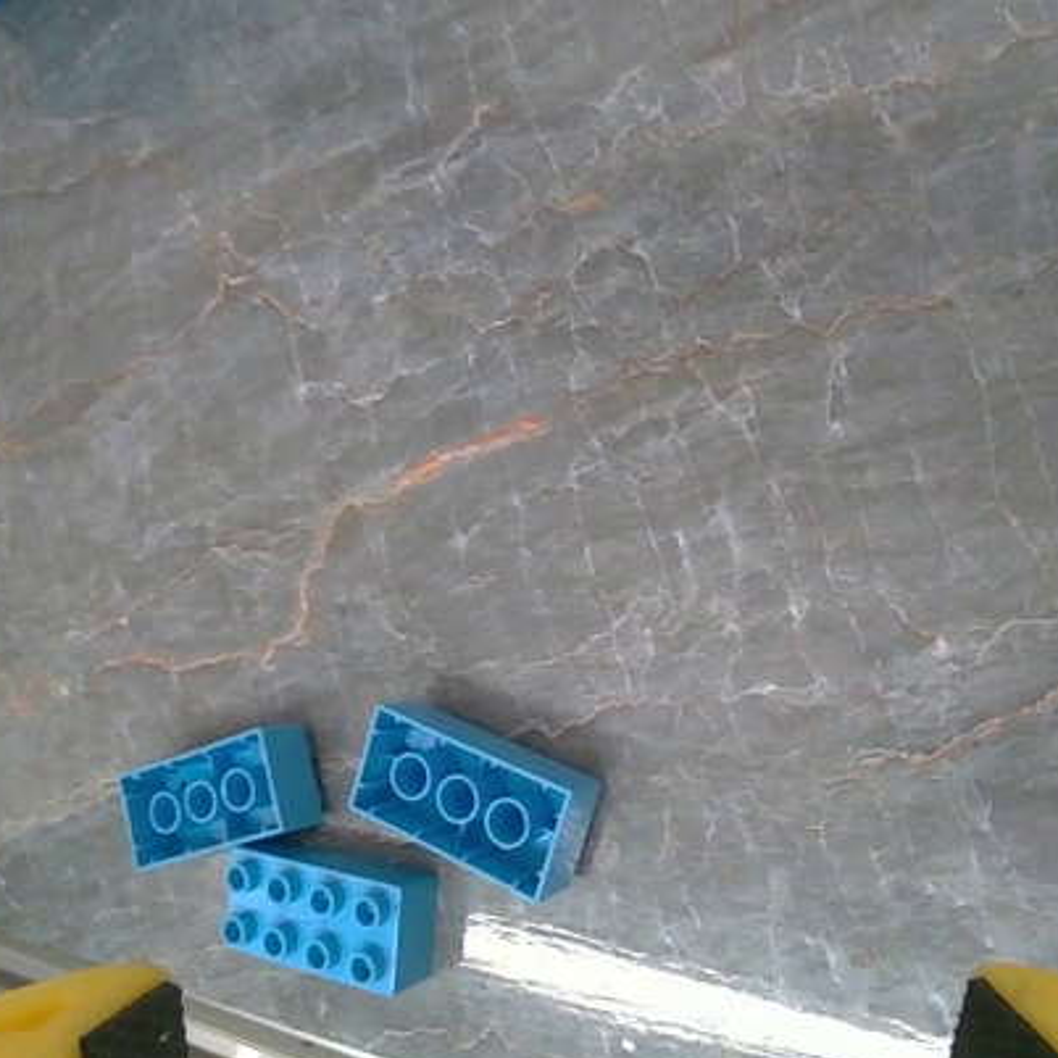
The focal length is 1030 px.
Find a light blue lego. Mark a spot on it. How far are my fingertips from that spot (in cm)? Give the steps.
Where the fingertips would meet: at (567, 1010), depth ≈ 9.3 cm
Light blue lego: at (317, 909), depth ≈ 29.5 cm
Forward = object depth − fingertip depth = 29.5 − 9.3 = 20.2 cm
Right of the fingertips ≈ -7.1 cm
Down from the fingertips ≈ 4.7 cm
Total distance = √(forward² + right² + down²) = √(20.2² + (-7.1)² + 4.7²) = 21.9 cm
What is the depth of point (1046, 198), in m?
0.23
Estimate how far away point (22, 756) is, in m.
0.39
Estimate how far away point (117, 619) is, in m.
0.36
